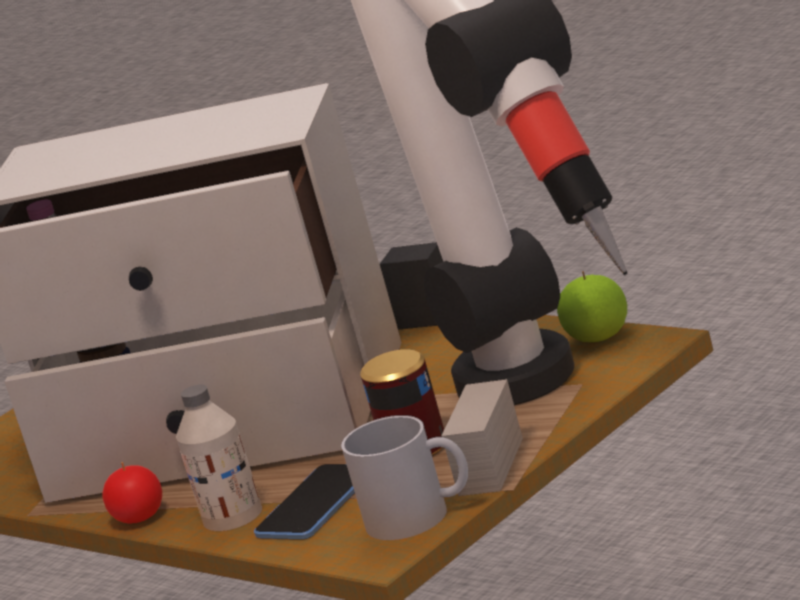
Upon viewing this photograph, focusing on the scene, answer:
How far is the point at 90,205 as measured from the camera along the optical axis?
3.510 m

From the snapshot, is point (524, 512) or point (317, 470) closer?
point (317, 470)

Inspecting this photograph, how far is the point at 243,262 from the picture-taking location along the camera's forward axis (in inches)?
130.25

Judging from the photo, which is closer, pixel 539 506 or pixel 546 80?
pixel 546 80

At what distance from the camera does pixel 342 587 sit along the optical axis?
3093 millimetres

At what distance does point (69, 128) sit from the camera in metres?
6.894

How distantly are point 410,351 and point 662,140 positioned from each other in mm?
2577

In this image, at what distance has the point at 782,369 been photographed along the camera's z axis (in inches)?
185.13

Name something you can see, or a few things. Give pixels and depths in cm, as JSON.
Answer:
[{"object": "mug", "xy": [398, 476], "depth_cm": 310.6}, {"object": "bottle", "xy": [216, 463], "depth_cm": 323.0}]

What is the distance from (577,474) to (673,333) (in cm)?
113.0

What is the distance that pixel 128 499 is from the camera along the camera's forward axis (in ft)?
10.837

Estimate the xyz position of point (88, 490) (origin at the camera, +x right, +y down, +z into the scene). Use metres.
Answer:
(-0.361, 0.221, 3.423)

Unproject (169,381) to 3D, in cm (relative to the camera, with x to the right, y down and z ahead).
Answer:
(-26.2, 9.3, 335.2)

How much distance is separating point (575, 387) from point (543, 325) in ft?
0.666

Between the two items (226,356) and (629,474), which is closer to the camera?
(226,356)

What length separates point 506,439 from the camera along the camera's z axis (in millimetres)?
3222

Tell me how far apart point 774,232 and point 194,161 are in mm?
2073

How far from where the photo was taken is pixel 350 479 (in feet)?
10.760
